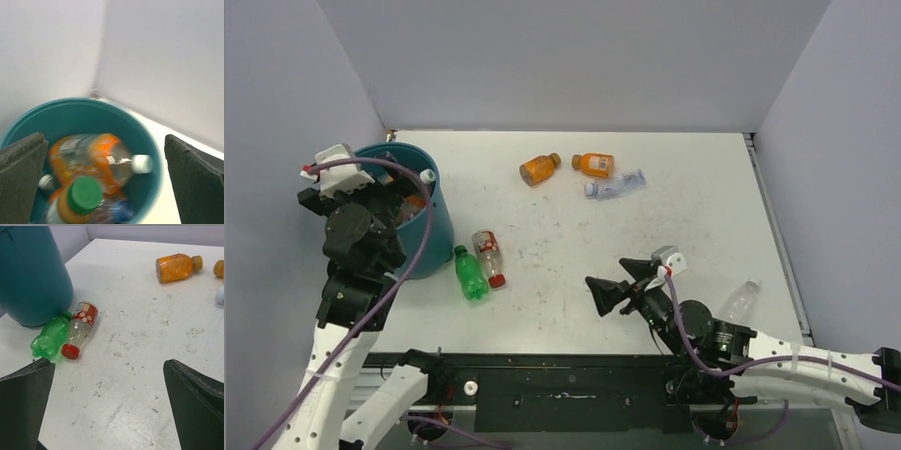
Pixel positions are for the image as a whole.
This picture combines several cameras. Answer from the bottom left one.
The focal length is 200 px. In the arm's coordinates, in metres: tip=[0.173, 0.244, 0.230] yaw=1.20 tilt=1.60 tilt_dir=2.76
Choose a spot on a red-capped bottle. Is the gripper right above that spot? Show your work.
Red-capped bottle: at (79, 326)
Where the gripper would land: (149, 444)
Gap right in the image ≈ -0.129 m
Gap up in the image ≈ 0.254 m
Image right, in the arm's axes = (cos(yaw), sin(yaw)) = (cos(1.20), sin(1.20)) = (0.362, 0.932)
Image up, in the arm's axes = (-sin(yaw), cos(yaw)) = (-0.932, 0.362)
Move = gap right × image right + gap up × image up = -0.129 × (0.362, 0.932) + 0.254 × (-0.932, 0.362) = (-0.283, -0.028) m
Goal = tip + move = (0.173, 0.244) + (-0.283, -0.028) = (-0.110, 0.216) m
Length of the move = √((-0.283)² + (-0.028)²) = 0.284 m
Lined up (within 0.02 m)? 0.284 ≥ 0.02, so no
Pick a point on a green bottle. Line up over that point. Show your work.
Green bottle: at (48, 338)
Where the gripper would land: (149, 444)
Gap right in the image ≈ -0.193 m
Gap up in the image ≈ 0.221 m
Image right, in the arm's axes = (cos(yaw), sin(yaw)) = (cos(1.20), sin(1.20)) = (0.362, 0.932)
Image up, in the arm's axes = (-sin(yaw), cos(yaw)) = (-0.932, 0.362)
Move = gap right × image right + gap up × image up = -0.193 × (0.362, 0.932) + 0.221 × (-0.932, 0.362) = (-0.276, -0.100) m
Goal = tip + move = (0.173, 0.244) + (-0.276, -0.100) = (-0.103, 0.144) m
Length of the move = √((-0.276)² + (-0.100)²) = 0.294 m
Lined up before the move (within 0.02 m)? 0.294 ≥ 0.02, so no
